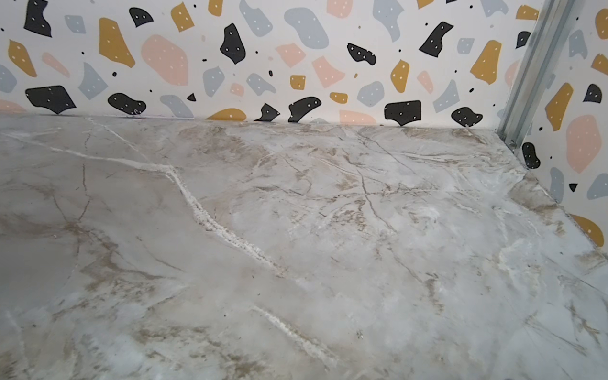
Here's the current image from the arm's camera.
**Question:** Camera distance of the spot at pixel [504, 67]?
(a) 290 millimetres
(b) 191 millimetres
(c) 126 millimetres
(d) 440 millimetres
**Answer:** d

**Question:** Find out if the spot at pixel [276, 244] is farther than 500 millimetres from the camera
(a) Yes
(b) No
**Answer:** b

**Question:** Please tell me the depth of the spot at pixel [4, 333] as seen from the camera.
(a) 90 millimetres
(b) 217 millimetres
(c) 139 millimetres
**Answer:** b

